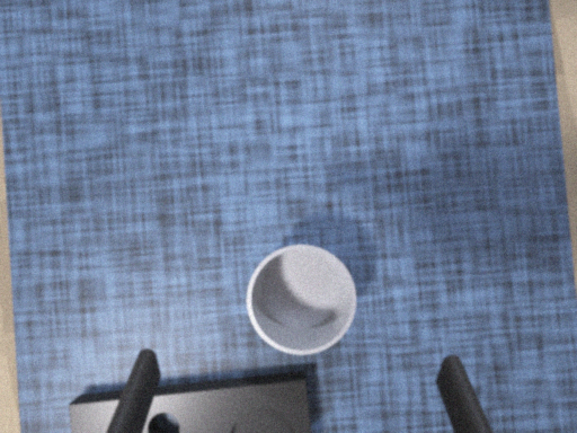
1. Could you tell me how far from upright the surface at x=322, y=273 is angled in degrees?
90
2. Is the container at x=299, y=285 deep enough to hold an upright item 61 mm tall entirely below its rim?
Nope
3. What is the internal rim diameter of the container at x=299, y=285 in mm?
48
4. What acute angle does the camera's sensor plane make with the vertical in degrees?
89
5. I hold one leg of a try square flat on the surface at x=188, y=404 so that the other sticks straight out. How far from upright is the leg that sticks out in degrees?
0
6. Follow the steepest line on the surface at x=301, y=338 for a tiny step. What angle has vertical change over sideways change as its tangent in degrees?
85
